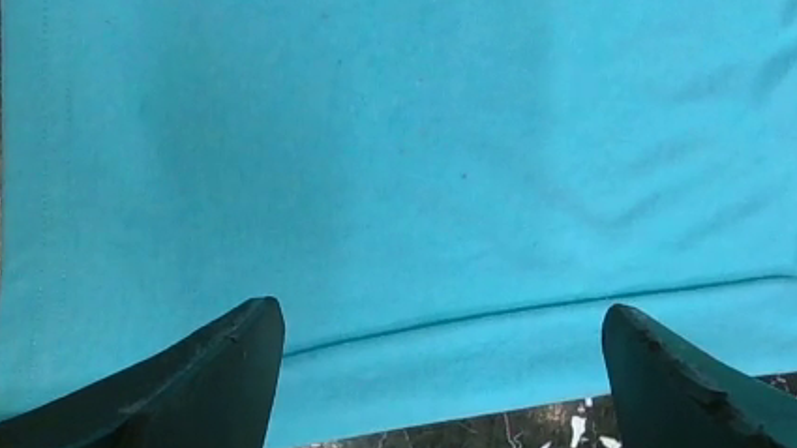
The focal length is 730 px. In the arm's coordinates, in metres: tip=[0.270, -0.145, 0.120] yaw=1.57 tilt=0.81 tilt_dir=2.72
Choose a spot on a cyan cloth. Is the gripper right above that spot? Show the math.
Cyan cloth: pixel (469, 49)
Going straight down, the gripper lands at: (317, 235)
Gap right in the picture ≈ 0.055 m
Gap up in the picture ≈ 0.064 m
Picture right, in the arm's axes = (cos(yaw), sin(yaw)) = (cos(1.57), sin(1.57)) = (0.001, 1.000)
Picture up, in the arm's axes = (-sin(yaw), cos(yaw)) = (-1.000, 0.001)
Move = gap right * picture right + gap up * picture up = 0.055 * (0.001, 1.000) + 0.064 * (-1.000, 0.001) = (-0.064, 0.055) m
Goal = tip + move = (0.270, -0.145) + (-0.064, 0.055) = (0.206, -0.090) m
Distance to move = sqrt((-0.064)^2 + 0.055^2) = 0.084 m
Lined up (within 0.02 m)? 0.084 >= 0.02, so no
